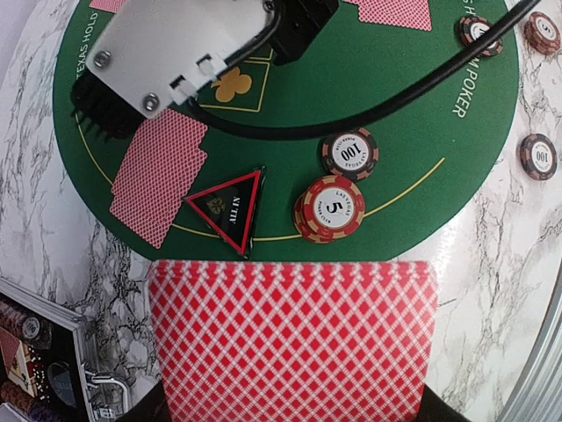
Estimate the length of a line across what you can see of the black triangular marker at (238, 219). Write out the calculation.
Real size ≈ 5.2 cm
Opposite edges: (224, 182), (250, 250)
Size in pixels = √((250 - 224)² + (250 - 182)²) = 73 px
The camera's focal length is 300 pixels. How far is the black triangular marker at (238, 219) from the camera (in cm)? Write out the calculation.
Depth = focal length × real size / size in pixels = 300 × 5.2 / 73 = 21.4 cm
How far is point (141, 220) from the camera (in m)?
0.229
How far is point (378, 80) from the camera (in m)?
0.203
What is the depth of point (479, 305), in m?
0.201
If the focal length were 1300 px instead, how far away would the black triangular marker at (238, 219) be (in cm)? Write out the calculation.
Depth = focal length × real size / size in pixels = 1300 × 5.2 / 73 = 92.6 cm
